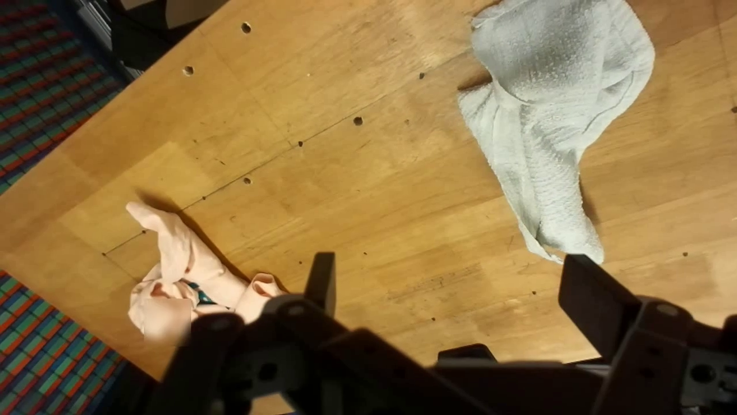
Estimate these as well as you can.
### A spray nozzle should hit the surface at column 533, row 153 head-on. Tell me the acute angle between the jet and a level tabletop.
85 deg.

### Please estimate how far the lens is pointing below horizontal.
52 deg.

